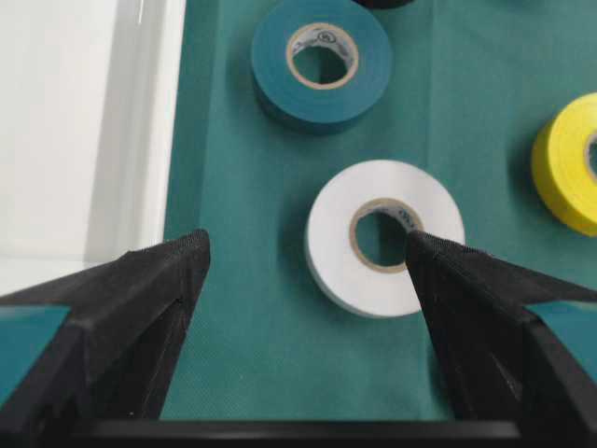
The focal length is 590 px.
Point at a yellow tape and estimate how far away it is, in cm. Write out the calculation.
Position in the image: (564, 177)
Edges: (564, 108), (564, 222)
Span in pixels = 222 - 108 = 114 px
Real span ≈ 5.9 cm
Depth = focal length × real span / span in pixels = 590 × 5.9 / 114 = 30.5 cm
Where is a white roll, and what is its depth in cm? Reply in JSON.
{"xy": [393, 187], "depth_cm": 28.6}
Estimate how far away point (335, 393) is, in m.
0.278
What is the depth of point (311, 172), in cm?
30.3
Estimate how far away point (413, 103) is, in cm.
31.8
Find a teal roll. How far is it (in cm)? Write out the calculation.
Position in the image: (339, 25)
Edges: (253, 66), (391, 66)
Span in pixels = 391 - 253 = 138 px
Real span ≈ 7.1 cm
Depth = focal length × real span / span in pixels = 590 × 7.1 / 138 = 30.4 cm
